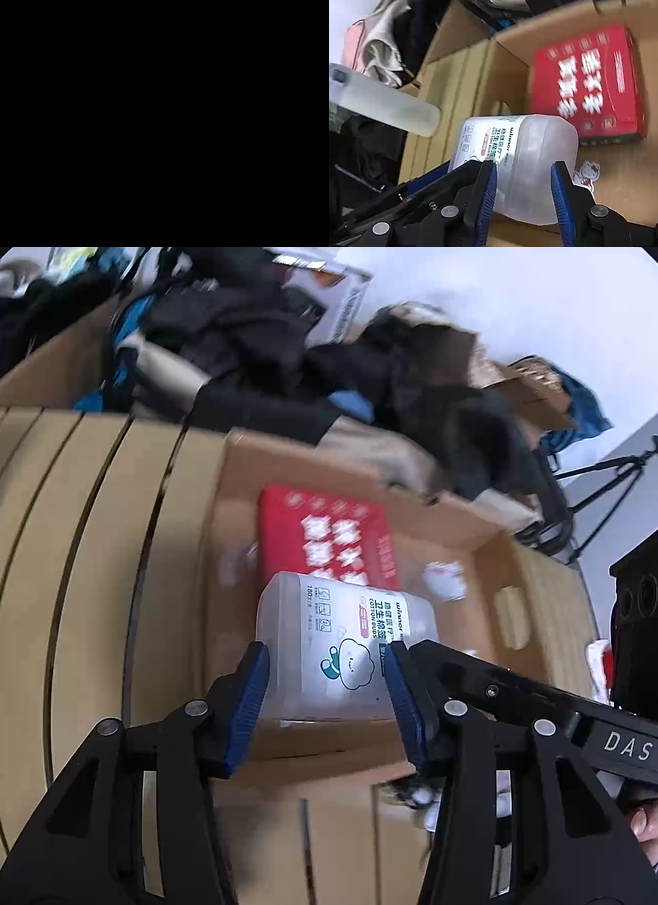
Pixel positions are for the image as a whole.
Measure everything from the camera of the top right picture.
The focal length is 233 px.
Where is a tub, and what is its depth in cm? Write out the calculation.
Pixel: (526, 157)
Edges: (499, 213), (526, 115)
Span in pixels = √((526 − 499)² + (213 − 115)²) = 102 px
Real span ≈ 5.6 cm
Depth = focal length × real span / span in pixels = 233 × 5.6 / 102 = 12.8 cm
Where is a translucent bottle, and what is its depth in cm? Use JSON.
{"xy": [382, 98], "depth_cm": 32.4}
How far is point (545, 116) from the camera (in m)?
0.126
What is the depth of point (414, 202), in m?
0.101
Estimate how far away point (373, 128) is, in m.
0.709
